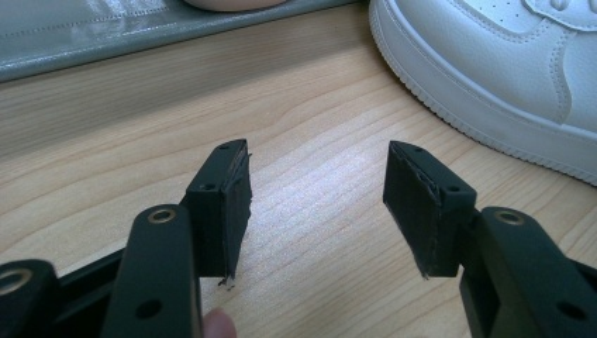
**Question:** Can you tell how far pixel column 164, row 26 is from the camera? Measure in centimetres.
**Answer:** 18.0 cm

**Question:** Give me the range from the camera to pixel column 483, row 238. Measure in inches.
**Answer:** 2.7 in

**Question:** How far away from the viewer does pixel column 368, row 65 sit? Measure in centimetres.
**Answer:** 20.7 cm

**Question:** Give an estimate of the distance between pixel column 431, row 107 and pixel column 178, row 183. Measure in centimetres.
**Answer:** 15.7 cm

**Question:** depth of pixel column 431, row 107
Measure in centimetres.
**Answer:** 19.4 cm

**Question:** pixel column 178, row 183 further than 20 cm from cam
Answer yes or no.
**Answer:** no

